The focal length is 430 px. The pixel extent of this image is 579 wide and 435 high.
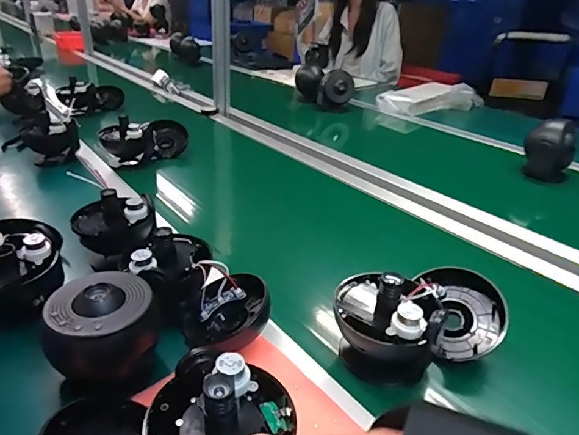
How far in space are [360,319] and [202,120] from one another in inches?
40.23

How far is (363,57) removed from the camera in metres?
1.988

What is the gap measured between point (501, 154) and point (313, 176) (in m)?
0.547

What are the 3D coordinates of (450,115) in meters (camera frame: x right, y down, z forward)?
(0.565, -0.359, 1.563)

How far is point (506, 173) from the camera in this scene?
110.5 cm

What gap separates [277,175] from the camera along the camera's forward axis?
57.42 inches

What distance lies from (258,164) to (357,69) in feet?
2.815

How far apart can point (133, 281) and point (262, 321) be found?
0.493 feet

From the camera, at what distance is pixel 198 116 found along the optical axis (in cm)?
133.7

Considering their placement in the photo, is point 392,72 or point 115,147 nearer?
point 115,147

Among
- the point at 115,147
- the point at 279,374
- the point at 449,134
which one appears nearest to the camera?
the point at 279,374

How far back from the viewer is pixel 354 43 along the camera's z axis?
1.988 metres

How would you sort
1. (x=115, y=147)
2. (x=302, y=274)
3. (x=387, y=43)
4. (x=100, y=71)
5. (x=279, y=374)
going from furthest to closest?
(x=100, y=71)
(x=387, y=43)
(x=302, y=274)
(x=115, y=147)
(x=279, y=374)

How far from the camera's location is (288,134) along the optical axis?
4.089 ft

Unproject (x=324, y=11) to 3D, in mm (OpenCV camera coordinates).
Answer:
(160, -951, 2009)

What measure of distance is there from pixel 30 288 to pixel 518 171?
3.459ft

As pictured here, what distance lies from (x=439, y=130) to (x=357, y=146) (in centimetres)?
81.2

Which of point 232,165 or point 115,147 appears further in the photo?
point 232,165

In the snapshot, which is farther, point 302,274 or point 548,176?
point 302,274

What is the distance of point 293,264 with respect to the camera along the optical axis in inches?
59.59

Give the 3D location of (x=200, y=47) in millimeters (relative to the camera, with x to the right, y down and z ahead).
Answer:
(-429, -815, 2039)

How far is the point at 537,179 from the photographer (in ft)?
3.398

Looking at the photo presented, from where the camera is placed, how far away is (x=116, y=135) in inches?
37.65
